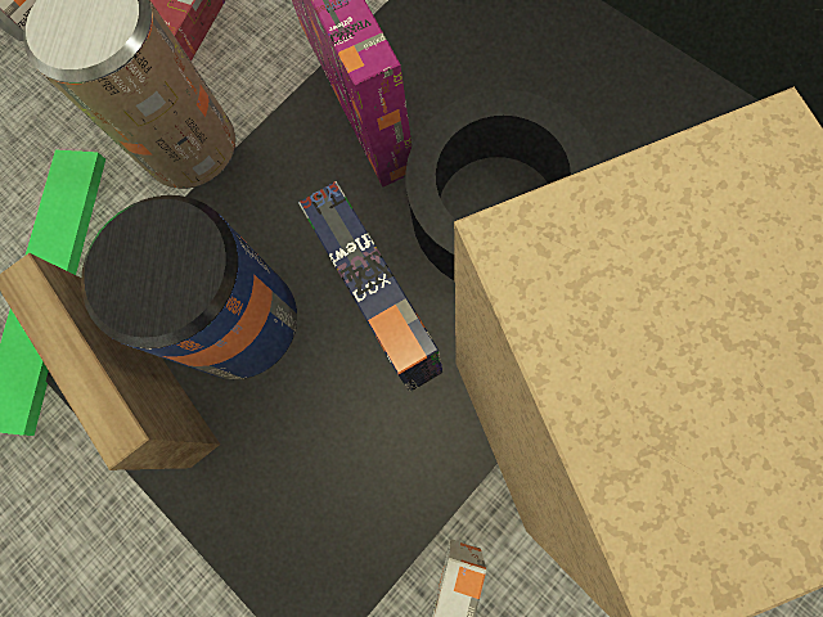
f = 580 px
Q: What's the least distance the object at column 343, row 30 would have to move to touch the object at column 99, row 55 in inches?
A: 3
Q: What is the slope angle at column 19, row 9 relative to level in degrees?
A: 83
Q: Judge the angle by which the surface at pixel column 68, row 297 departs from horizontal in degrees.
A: 90
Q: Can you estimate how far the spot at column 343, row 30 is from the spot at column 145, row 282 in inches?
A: 6
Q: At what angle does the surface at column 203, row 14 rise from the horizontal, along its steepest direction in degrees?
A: 90
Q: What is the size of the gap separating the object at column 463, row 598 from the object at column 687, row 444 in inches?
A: 1
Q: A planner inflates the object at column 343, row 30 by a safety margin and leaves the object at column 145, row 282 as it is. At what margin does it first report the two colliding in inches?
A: 4
